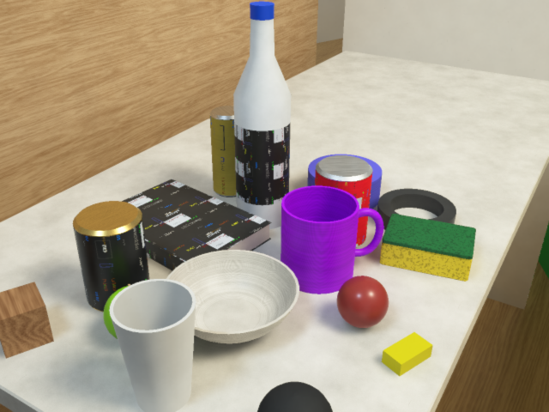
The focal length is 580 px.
What's the range from the camera to pixel 47,21? A rough figure will do.

0.94 metres

For this image, determine the depth of the sponge at pixel 428,246. A rough figure will do.

0.71 metres

I want the one farther from the camera, the mug at pixel 322,242 or pixel 24,121.

pixel 24,121

Give me the range from the camera to the ball at pixel 362,301. A rough figure will do.

0.61 metres

the depth at the can at pixel 110,249? A rough figure will do.

0.61 metres

